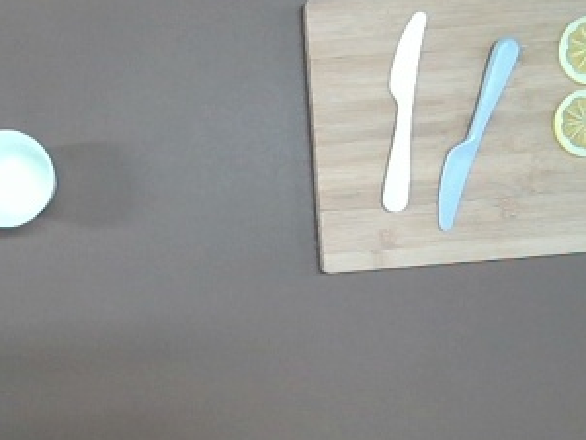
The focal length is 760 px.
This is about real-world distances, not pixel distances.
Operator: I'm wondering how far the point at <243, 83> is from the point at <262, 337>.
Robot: Estimated: 22.8 cm.
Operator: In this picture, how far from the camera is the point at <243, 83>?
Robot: The camera is 68.2 cm from the point at <243, 83>.
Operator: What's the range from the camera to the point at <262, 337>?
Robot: That's 68.3 cm.
